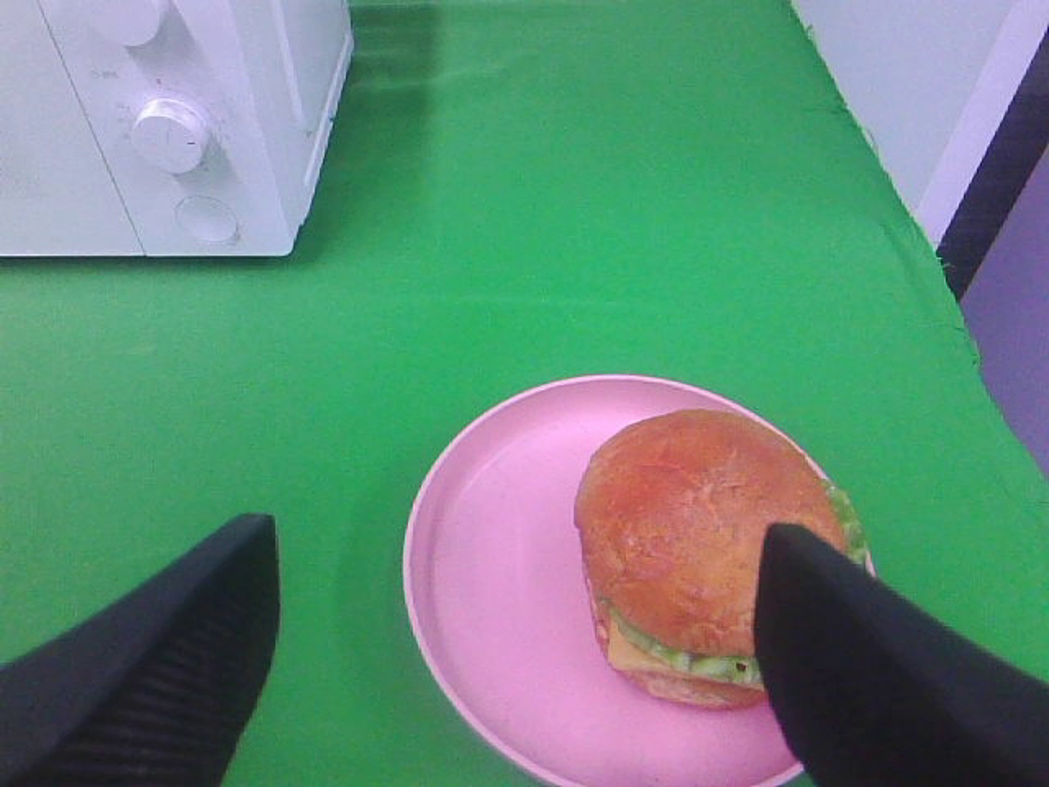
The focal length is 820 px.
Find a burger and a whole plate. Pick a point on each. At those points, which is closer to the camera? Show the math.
Burger: at (705, 532), depth ≈ 29.4 cm
Whole plate: at (494, 574), depth ≈ 37.9 cm
Comparison: 29.4 < 37.9
Closer: burger
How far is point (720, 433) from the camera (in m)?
0.318
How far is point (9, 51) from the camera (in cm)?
42.4
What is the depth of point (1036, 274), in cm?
112.9
